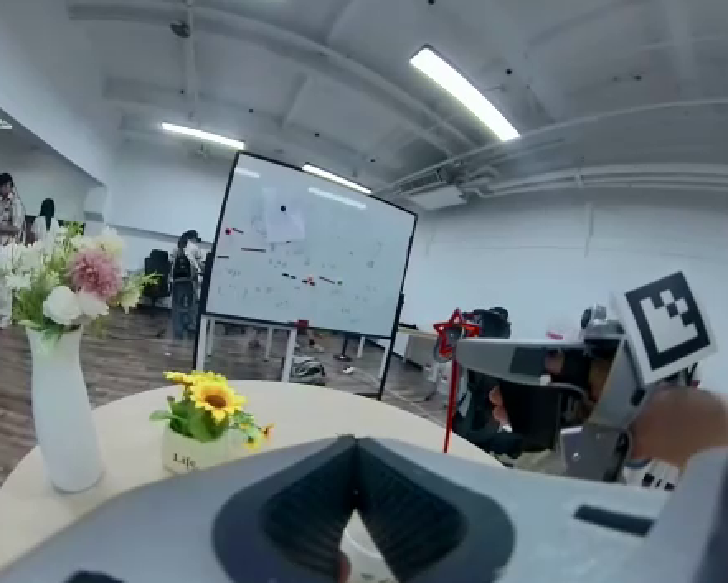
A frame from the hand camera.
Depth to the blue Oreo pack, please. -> Can't see any blue Oreo pack
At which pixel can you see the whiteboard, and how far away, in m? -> column 312, row 256, 1.39 m
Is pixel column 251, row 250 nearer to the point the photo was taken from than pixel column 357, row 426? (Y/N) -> N
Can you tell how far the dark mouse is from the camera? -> No dark mouse visible
